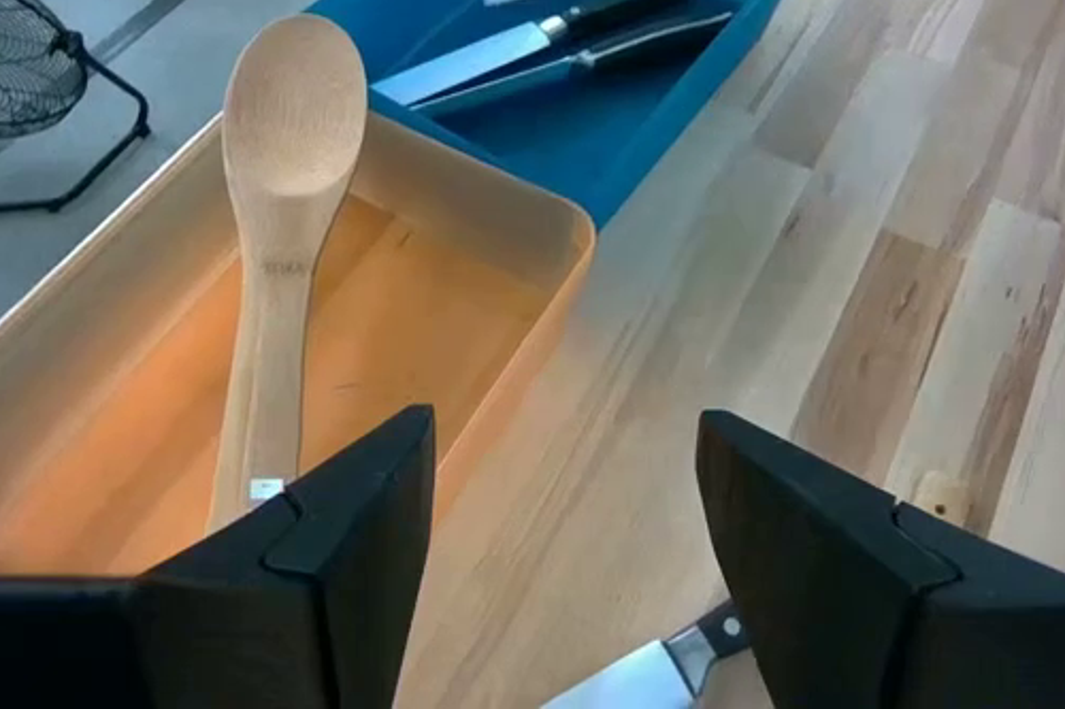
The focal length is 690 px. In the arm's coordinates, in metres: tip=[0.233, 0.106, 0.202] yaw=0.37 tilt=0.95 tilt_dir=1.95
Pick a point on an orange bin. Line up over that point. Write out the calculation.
Orange bin: pixel (73, 473)
Spot straight below the gripper: (539, 663)
Error right in the image ≈ -0.212 m
Error up in the image ≈ 0.077 m
Image right, in the arm's axes = (cos(yaw), sin(yaw)) = (cos(0.37), sin(0.37)) = (0.932, 0.362)
Image up, in the arm's axes = (-sin(yaw), cos(yaw)) = (-0.362, 0.932)
Move = error right · image right + error up · image up = -0.212 · (0.932, 0.362) + 0.077 · (-0.362, 0.932) = (-0.225, -0.005) m
New position = tip + move = (0.233, 0.106) + (-0.225, -0.005) = (0.008, 0.101) m
Length of the move = √((-0.225)² + (-0.005)²) = 0.225 m
Already lined up (within 0.02 m)? 0.225 ≥ 0.02, so no
